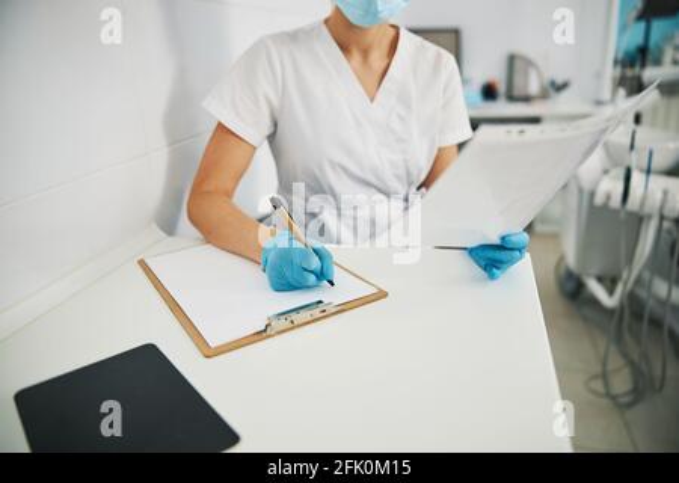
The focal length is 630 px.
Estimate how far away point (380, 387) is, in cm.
67.0
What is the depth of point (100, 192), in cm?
97.3
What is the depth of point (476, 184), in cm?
78.9
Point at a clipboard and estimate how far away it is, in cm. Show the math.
Position in the image: (270, 323)
Edges: (174, 314), (385, 296)
Apparent size = √((385 − 174)² + (314 − 296)²) = 212 px
Physical size ≈ 26.3 cm
Depth = focal length × physical size ÷ apparent size = 630 × 26.3 ÷ 212 = 78.2 cm
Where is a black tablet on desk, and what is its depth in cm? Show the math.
Position in the image: (122, 409)
Edges: (17, 405), (218, 414)
Apparent size = √((218 − 17)² + (414 − 405)²) = 201 px
Physical size ≈ 20.9 cm
Depth = focal length × physical size ÷ apparent size = 630 × 20.9 ÷ 201 = 65.5 cm
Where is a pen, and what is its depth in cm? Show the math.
Position in the image: (291, 225)
Edges: (272, 196), (334, 286)
Apparent size = √((334 − 272)² + (286 − 196)²) = 109 px
Physical size ≈ 14.8 cm
Depth = focal length × physical size ÷ apparent size = 630 × 14.8 ÷ 109 = 85.5 cm
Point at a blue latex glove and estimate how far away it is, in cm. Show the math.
Position in the image: (294, 263)
Edges: (261, 257), (334, 270)
Apparent size = √((334 − 261)² + (270 − 257)²) = 74 px
Physical size ≈ 9.9 cm
Depth = focal length × physical size ÷ apparent size = 630 × 9.9 ÷ 74 = 84.3 cm
